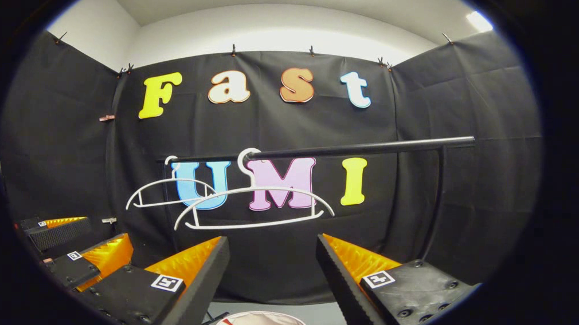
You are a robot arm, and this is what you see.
1. Say which is nearer to the lens: point (335, 92) or point (205, 182). Answer in JSON.
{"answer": "point (205, 182)"}
2. What is the depth value of point (309, 283) (millimetres)? Answer in JSON.
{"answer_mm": 958}
3. Give me the depth of point (259, 258). Report lengths in millimetres. Answer in JSON.
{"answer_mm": 884}
4. Is point (298, 133) in excess of 1300 mm from the lens? Answer in JSON.
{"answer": false}
5. How far is point (289, 272) from me, looking through this camera (millimetres)? Answer in JSON.
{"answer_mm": 923}
6. How far does point (262, 170) lie from the point of view of this shot (millimetres)? Answer in JSON.
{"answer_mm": 887}
7. Estimate the real-world distance between point (289, 272) and point (259, 258). Report lengths in millimetres. Answer in JSON.
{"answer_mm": 225}
